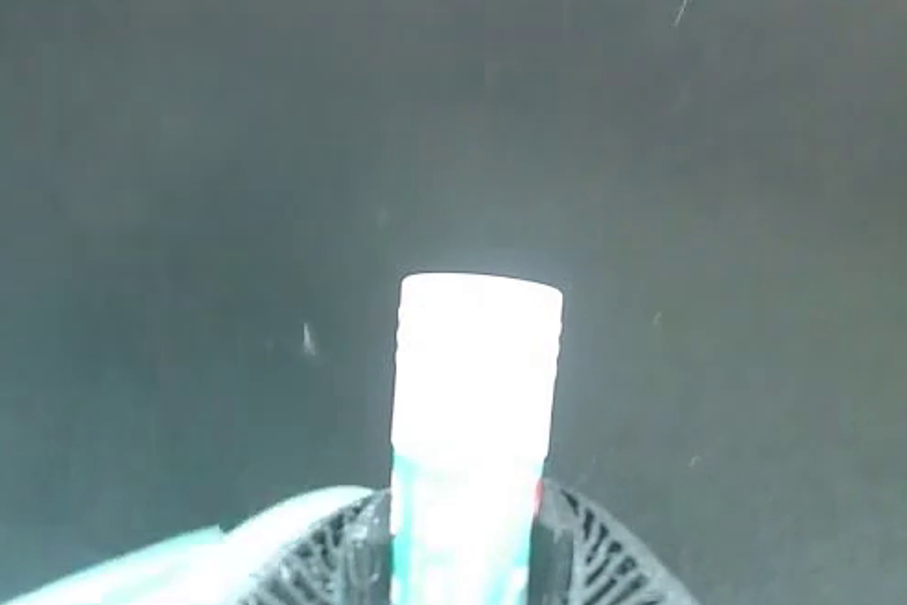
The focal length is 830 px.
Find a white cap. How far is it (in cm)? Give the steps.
Position in the image: (478, 336)
Edge pixels: (397, 365), (555, 375)
Apparent span = √((555 - 397)² + (375 - 365)²) = 158 px
True span ≈ 2.4 cm
Depth = focal length · true span / apparent span = 830 · 2.4 / 158 = 12.6 cm
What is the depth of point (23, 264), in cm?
35.7
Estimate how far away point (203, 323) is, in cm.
33.4
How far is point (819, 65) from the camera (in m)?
0.315
